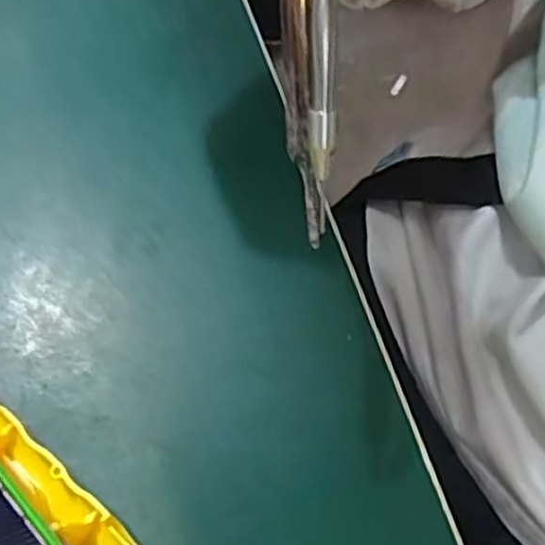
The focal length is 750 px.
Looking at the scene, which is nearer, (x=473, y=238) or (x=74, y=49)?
(x=74, y=49)

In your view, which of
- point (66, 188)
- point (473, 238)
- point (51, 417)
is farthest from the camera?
point (473, 238)

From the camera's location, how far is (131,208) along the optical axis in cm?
24.3

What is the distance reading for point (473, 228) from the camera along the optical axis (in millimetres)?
326

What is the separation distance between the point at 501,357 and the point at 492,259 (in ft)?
0.134

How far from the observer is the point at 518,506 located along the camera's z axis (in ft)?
1.017

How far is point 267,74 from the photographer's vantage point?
267 millimetres

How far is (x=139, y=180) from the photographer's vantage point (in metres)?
0.248

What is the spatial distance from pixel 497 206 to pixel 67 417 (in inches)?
7.78

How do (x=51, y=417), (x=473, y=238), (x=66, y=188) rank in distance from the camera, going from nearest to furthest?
(x=51, y=417) → (x=66, y=188) → (x=473, y=238)

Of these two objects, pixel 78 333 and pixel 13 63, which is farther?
pixel 13 63

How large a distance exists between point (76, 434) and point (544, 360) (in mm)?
184

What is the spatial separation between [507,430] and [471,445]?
17 mm

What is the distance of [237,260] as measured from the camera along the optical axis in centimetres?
23.7

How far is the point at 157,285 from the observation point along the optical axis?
0.232m

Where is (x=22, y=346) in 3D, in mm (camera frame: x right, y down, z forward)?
(-76, 23, 221)

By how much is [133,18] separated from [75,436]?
150mm

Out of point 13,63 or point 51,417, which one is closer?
point 51,417

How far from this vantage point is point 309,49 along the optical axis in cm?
13.8

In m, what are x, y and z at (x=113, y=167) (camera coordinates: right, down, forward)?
(-0.054, -0.034, 0.249)

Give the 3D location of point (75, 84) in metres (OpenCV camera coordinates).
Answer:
(-0.069, -0.064, 0.261)

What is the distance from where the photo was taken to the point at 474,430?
0.316 m

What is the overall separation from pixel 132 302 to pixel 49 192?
0.049 metres
